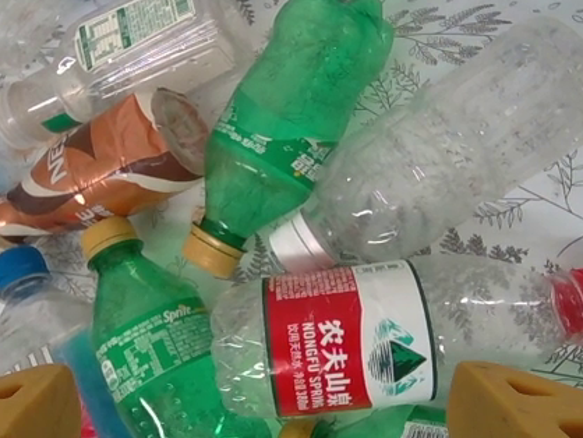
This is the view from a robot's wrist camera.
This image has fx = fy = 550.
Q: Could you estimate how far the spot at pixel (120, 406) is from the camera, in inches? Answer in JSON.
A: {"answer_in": 10.2}
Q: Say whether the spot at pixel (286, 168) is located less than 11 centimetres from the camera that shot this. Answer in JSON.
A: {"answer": false}
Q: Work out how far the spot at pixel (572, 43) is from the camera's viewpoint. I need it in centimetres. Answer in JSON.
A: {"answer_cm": 23.0}
